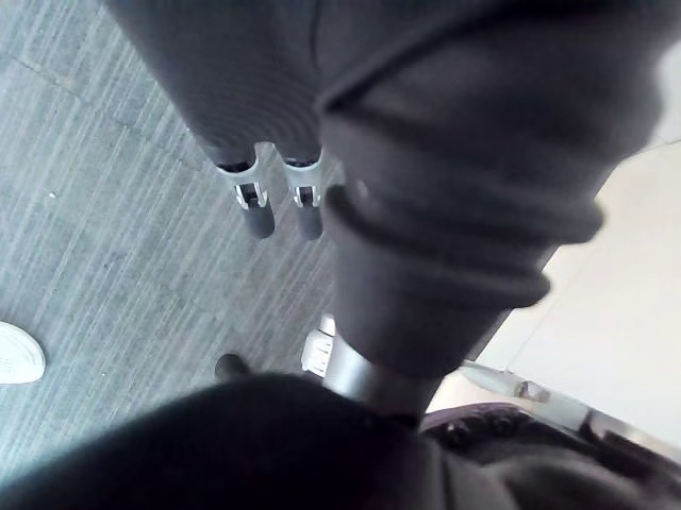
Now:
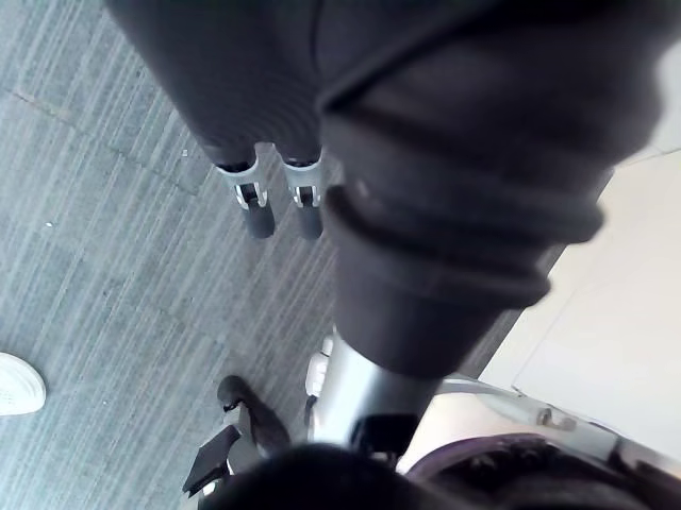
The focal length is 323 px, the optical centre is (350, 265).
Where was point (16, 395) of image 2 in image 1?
[16, 364]
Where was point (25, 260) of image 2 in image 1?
[27, 230]
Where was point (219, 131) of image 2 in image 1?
on the gripper
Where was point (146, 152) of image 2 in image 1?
[150, 125]
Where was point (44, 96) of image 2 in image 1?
[50, 65]
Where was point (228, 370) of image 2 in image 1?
[226, 347]
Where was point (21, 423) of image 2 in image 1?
[20, 392]
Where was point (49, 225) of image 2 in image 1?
[52, 196]
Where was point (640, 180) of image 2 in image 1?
[643, 171]
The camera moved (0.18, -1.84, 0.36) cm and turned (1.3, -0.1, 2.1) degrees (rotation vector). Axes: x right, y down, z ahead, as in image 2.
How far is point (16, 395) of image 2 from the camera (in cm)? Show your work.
In image 1: (16, 364)
Lens distortion: small
Corrected for the turn = (16, 364) rotated by (-1.3, 0.1, -2.1) degrees = (19, 384)
Parallax in y = 384 - 395 = -11 px
Pixels from centre = 384 - 265 = 119 px
Depth = (focal length × move down - pixels from centre × move ahead) / parallax = (323 × (-1.84) - 119 × 0.36) / (-11) = (-594.32 - 42.84) / (-11) = -637.16 / (-11) = 57.9 cm
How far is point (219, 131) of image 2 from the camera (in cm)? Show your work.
In image 1: it moves with the camera, so can't triangulate
Depth ≈ 8.0 cm
